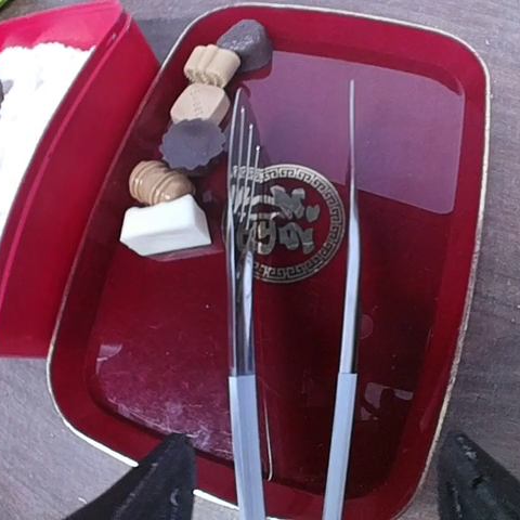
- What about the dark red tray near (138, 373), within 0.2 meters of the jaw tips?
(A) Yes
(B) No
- (A)
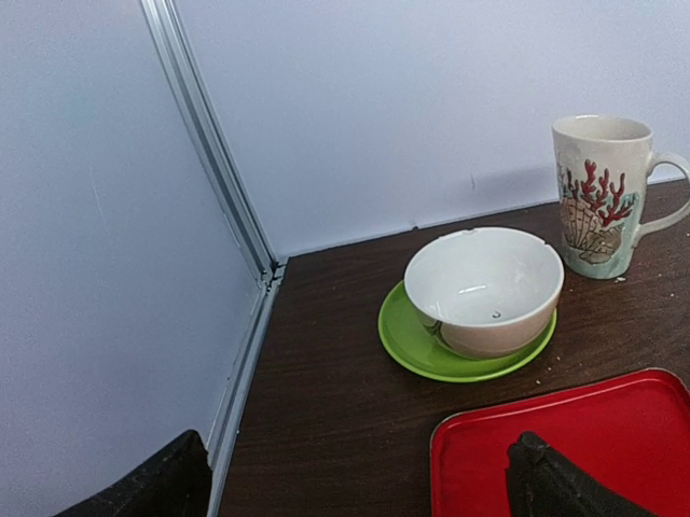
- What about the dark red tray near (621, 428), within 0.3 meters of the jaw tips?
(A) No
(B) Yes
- (B)
